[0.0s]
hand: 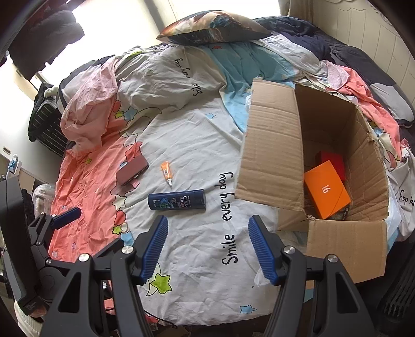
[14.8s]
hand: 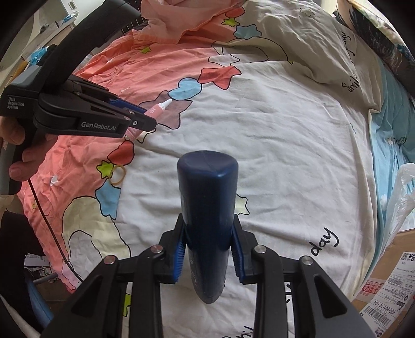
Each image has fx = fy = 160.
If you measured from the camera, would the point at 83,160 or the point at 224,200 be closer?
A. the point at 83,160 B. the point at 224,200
B
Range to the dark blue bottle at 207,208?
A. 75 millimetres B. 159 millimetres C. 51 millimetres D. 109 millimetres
A
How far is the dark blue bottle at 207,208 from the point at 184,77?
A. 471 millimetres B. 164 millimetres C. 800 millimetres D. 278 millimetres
D
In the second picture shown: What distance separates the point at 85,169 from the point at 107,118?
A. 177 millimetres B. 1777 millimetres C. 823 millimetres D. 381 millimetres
A
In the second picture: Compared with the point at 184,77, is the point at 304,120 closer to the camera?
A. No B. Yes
B
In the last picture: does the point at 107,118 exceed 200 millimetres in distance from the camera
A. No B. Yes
A
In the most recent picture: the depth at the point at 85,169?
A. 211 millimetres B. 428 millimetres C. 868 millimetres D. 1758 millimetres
A
